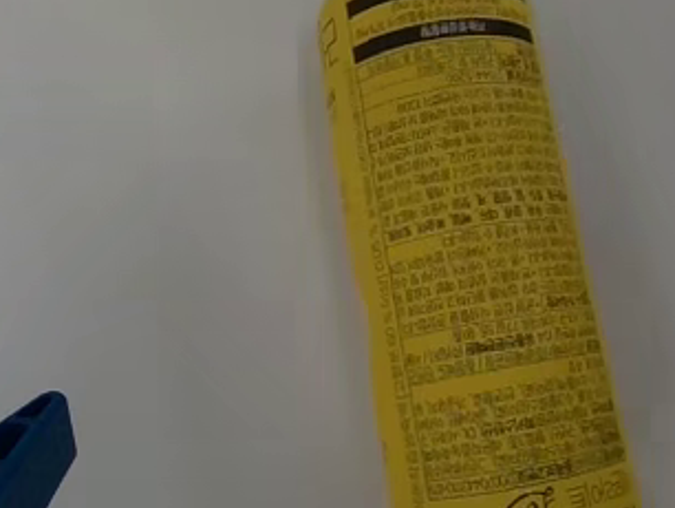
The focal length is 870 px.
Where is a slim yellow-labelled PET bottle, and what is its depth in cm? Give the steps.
Location: (481, 321)
Edges: (373, 395), (606, 356)
Span in the image = √((606 − 373)² + (395 − 356)²) = 236 px
Actual span ≈ 6.0 cm
Depth = focal length × actual span / span in the image = 870 × 6.0 / 236 = 22.1 cm
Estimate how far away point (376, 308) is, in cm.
22.2
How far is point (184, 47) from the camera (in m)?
0.301
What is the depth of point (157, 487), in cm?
26.2
